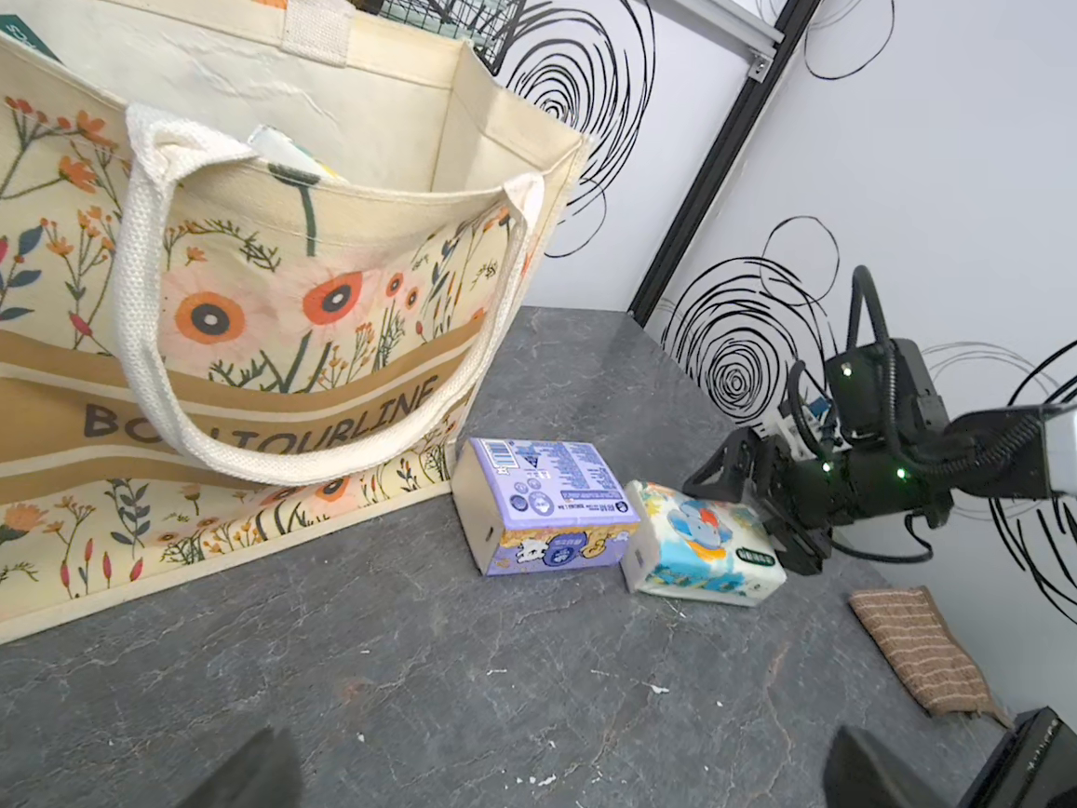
Would the purple pack go between two walls 7 centimeters apart? Answer: No.
For this image, determine the depth of the purple pack. A rough figure will do. Answer: 50 centimeters.
From this vantage point, how far off is the canvas bag? A rough figure will do. Answer: 22 centimeters.
